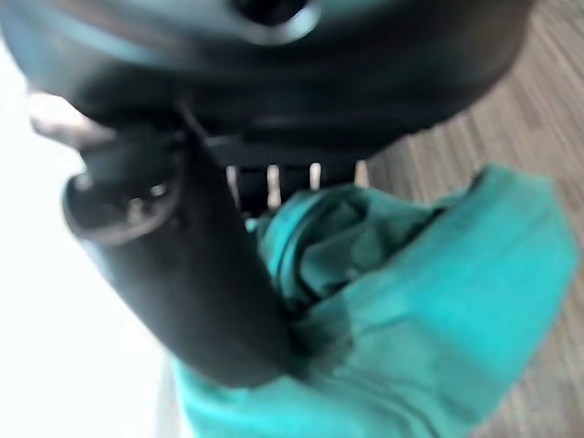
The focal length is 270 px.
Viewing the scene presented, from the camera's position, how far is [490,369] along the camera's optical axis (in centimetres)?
10.6

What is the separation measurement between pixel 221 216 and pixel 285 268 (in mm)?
48

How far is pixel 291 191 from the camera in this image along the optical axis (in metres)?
0.14

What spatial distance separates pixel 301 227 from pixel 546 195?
3.92 inches

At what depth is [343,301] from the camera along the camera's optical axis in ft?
0.35

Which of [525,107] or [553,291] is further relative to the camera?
[525,107]

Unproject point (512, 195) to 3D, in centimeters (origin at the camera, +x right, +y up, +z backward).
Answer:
(8.9, 1.3, -10.9)

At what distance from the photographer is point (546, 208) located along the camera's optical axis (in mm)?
108

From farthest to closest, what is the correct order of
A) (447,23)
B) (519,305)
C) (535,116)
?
(535,116) > (519,305) > (447,23)

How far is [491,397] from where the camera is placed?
10.5cm

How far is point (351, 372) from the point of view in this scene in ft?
0.35

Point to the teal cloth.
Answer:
(401,311)

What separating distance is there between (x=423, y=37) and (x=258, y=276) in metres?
0.07

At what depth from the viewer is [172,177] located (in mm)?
60

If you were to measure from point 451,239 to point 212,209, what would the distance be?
93 mm

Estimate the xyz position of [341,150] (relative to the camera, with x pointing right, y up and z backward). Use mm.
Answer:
(14, 22, -78)

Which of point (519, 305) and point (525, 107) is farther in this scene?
point (525, 107)

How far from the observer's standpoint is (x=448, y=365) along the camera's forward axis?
0.11 metres
